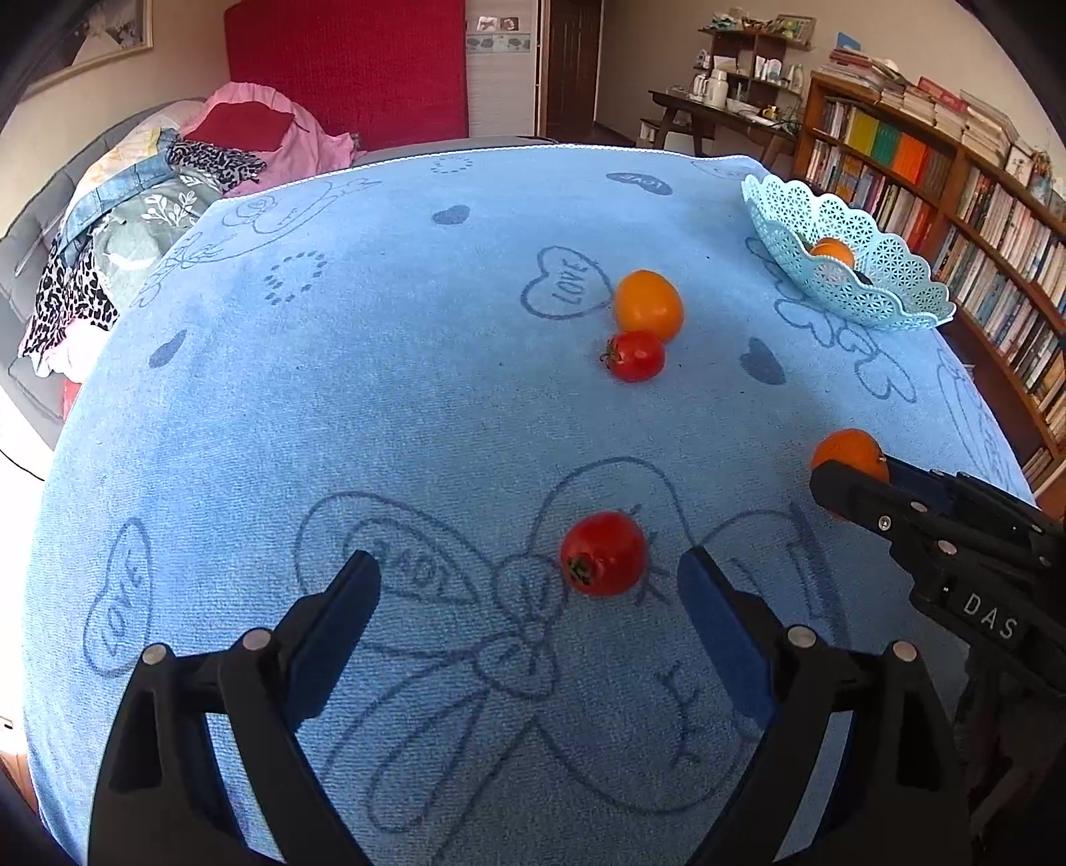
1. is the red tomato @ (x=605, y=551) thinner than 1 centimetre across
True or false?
false
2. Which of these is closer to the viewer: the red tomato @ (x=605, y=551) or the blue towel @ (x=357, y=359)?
the red tomato
